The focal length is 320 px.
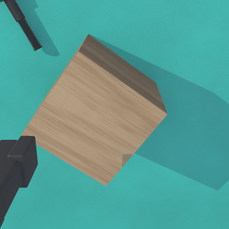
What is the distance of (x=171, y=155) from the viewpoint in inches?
8.83

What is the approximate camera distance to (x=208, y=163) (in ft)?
0.743

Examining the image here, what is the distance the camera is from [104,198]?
9.41 inches

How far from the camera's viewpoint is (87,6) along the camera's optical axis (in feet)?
0.613

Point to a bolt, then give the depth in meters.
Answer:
(22, 22), 0.184 meters

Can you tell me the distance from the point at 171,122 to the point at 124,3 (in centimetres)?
8.2

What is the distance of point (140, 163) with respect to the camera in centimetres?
22.7

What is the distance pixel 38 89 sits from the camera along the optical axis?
0.207m

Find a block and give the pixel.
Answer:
(97, 112)

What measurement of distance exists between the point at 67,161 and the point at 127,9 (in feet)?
0.308

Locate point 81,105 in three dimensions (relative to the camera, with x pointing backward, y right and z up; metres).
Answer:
(-0.155, -0.016, 0.004)

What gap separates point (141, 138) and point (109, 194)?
9.1 centimetres

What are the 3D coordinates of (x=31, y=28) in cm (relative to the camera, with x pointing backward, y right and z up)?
(-19.2, -4.9, 5.1)

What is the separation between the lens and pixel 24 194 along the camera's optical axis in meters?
0.238

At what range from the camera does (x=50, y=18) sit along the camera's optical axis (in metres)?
0.190
